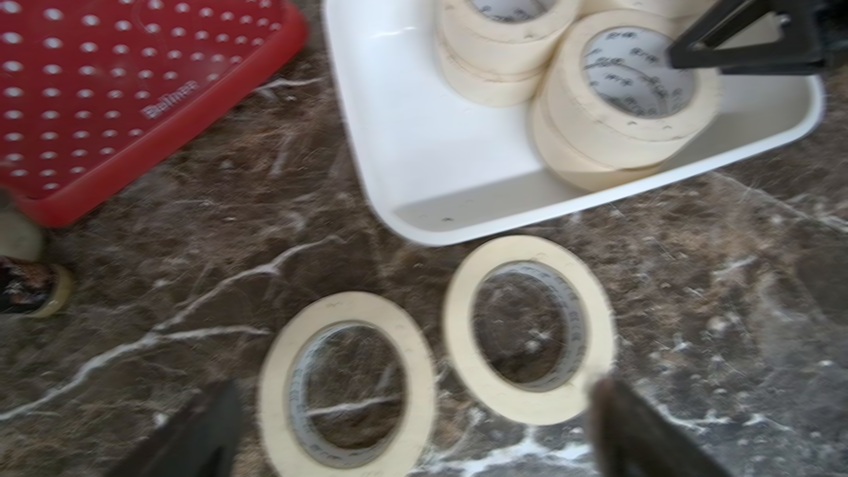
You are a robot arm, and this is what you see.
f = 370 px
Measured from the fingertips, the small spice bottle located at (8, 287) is 31.9 cm away.
